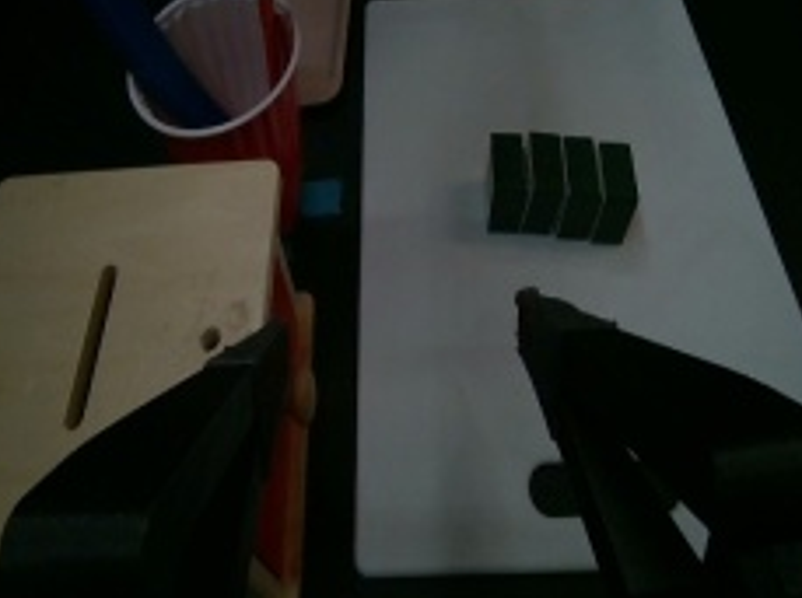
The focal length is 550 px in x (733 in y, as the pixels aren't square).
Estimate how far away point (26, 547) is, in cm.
6.9
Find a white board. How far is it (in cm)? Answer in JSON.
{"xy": [453, 431], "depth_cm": 30.2}
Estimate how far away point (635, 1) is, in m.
0.445
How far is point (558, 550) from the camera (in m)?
0.274
